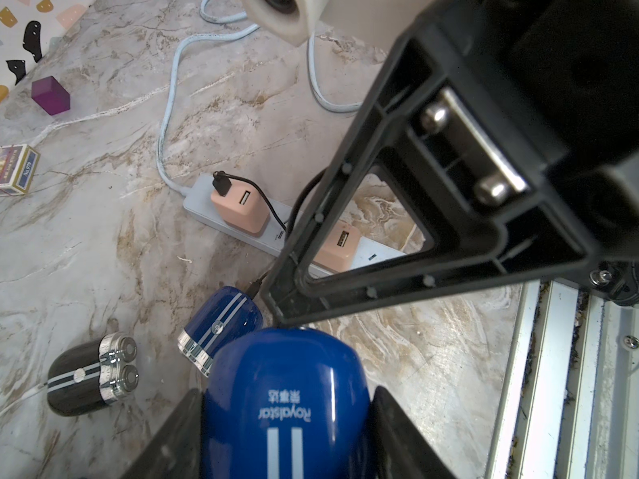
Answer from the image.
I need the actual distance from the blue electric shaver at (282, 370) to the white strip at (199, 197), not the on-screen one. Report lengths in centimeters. 23.2
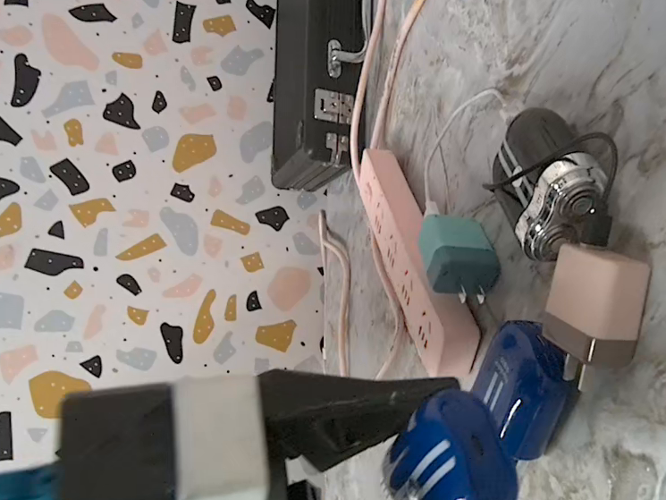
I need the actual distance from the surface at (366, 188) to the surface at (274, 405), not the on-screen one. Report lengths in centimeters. 32.7
